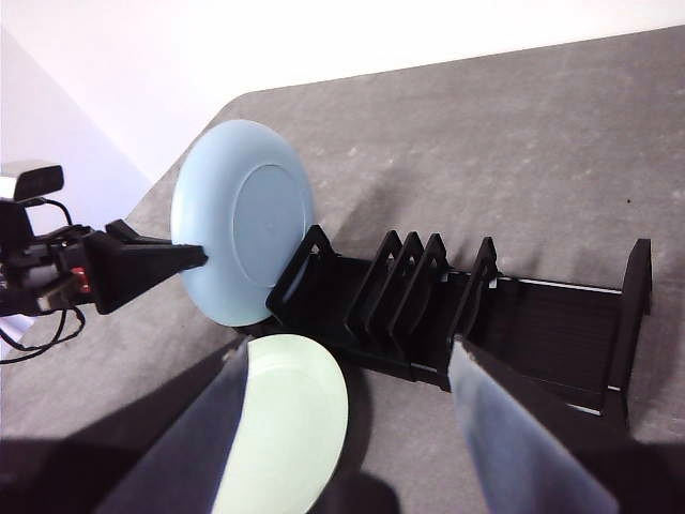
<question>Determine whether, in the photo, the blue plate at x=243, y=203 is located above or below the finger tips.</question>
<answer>above</answer>
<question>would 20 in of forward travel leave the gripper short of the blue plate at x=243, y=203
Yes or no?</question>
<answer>no</answer>
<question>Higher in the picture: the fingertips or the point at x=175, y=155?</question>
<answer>the point at x=175, y=155</answer>
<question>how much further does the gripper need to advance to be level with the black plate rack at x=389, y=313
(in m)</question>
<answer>0.246 m</answer>
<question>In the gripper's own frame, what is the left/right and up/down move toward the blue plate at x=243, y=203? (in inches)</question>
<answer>left by 3.6 in, down by 1.5 in</answer>
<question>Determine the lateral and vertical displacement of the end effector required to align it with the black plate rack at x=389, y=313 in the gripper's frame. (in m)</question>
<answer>right by 0.033 m, down by 0.120 m</answer>
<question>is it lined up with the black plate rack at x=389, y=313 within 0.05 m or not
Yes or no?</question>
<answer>no</answer>
